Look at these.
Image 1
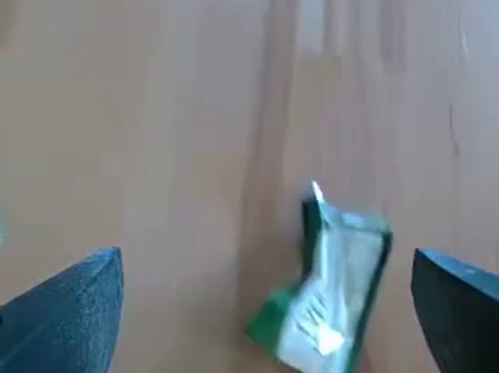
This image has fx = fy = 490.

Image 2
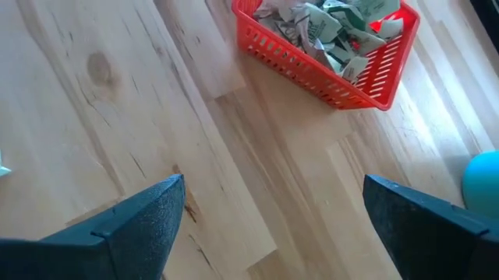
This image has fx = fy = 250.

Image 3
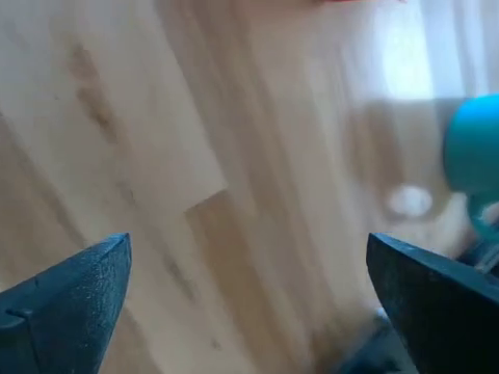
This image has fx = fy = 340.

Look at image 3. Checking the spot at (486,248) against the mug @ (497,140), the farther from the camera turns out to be the spot at (486,248).
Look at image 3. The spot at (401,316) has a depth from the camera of 93 mm.
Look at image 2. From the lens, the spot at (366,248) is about 245 mm away.
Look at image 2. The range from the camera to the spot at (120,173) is 196 mm.
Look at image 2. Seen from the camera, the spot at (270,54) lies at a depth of 220 mm.
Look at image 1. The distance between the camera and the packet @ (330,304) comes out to 139 mm.
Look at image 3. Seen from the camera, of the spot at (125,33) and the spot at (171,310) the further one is the spot at (171,310).
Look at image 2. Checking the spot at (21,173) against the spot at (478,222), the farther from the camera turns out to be the spot at (21,173).
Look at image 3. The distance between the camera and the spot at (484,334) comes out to 69 mm.
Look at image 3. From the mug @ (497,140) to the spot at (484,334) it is 286 mm.
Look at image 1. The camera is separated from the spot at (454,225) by 156 mm.
